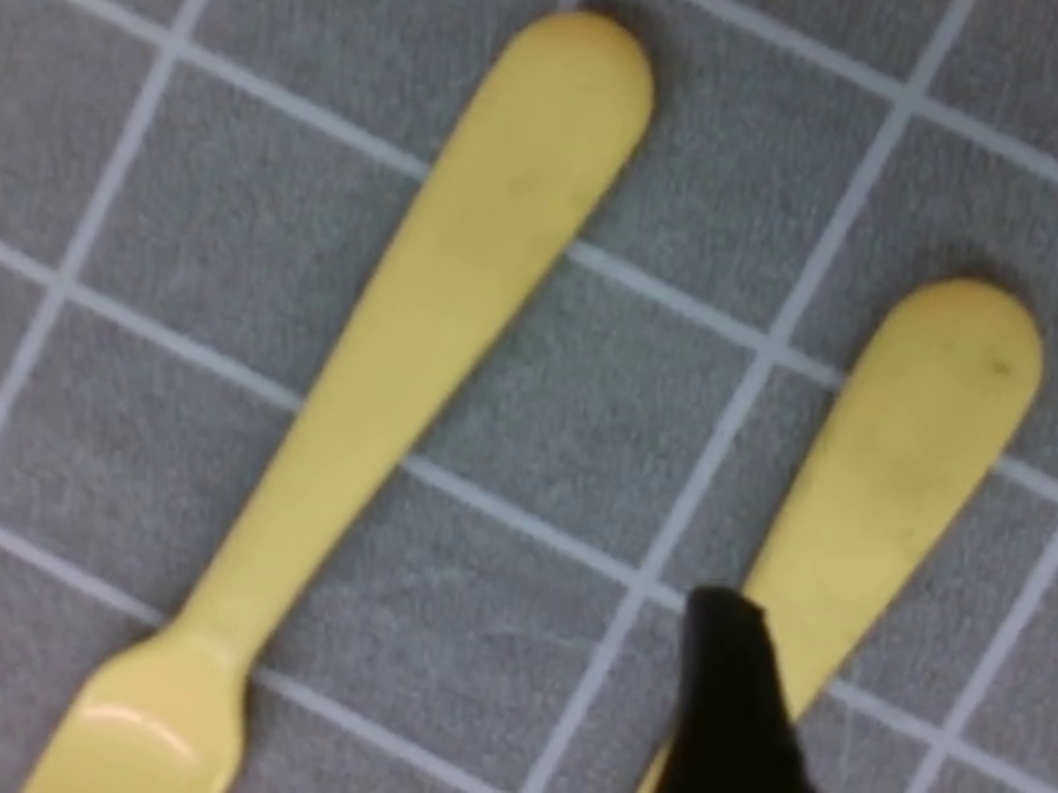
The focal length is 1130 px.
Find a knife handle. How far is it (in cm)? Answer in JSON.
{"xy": [907, 455], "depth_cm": 14.9}
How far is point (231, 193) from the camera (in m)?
0.16
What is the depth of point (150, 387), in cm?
16.4
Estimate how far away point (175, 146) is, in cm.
16.2
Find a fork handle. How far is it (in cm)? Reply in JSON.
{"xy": [474, 264], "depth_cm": 15.1}
